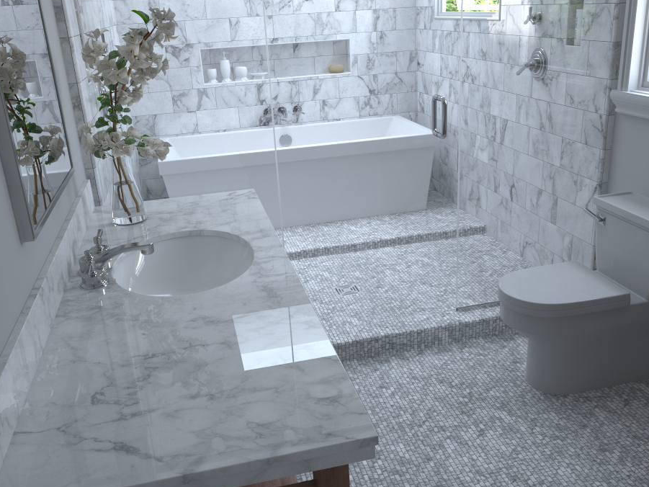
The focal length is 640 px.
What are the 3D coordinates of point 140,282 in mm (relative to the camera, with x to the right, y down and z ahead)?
(-582, 122, 2022)

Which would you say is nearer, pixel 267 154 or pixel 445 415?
pixel 445 415

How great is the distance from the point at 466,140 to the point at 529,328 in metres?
3.82

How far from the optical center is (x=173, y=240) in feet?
7.03

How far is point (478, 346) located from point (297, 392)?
1978mm

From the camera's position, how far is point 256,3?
6.53 m

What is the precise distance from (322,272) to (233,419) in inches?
157

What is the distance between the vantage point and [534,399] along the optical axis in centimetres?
261

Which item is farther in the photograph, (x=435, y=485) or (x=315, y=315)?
(x=435, y=485)

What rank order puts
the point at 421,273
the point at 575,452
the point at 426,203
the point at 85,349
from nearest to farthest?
the point at 85,349 → the point at 575,452 → the point at 421,273 → the point at 426,203

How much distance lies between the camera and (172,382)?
4.19 feet

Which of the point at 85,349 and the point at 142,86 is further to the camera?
the point at 142,86

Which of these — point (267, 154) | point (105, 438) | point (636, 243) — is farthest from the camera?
point (267, 154)

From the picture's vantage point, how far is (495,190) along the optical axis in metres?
5.77

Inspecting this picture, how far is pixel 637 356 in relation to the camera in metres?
2.64

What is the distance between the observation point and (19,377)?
48.4 inches

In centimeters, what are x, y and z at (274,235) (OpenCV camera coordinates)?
(-16, -2, 205)

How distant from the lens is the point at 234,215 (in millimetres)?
2280

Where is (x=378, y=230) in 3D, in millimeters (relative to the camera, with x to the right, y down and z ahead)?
(475, -117, 5604)

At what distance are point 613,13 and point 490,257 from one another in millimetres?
3015

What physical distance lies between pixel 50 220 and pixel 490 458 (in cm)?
168

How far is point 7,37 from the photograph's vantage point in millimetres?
1460

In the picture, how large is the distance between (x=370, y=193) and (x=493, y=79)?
5.03ft
